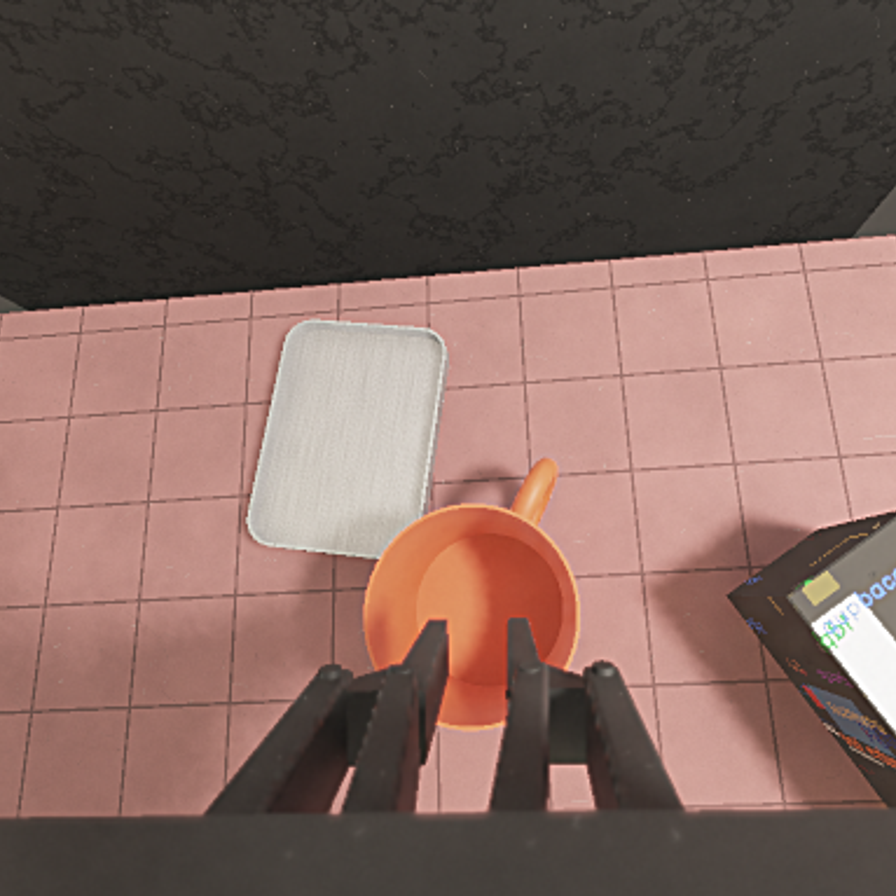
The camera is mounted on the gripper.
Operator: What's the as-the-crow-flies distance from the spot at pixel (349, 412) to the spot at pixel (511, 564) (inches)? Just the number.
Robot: 4.6
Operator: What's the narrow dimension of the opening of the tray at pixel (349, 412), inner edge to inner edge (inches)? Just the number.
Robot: 3.3
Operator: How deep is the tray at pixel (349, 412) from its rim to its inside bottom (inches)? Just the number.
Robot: 0.4
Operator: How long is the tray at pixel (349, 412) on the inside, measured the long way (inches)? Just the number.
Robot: 4.6
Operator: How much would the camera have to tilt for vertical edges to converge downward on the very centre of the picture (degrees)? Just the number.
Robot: 17
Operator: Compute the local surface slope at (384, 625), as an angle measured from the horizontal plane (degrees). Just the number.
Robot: 87
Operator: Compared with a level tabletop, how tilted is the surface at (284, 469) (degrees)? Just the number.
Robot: 1
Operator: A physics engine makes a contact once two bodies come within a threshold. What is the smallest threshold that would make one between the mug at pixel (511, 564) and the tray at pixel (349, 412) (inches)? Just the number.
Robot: 0.4
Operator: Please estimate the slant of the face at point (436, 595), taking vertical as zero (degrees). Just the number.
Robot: 90
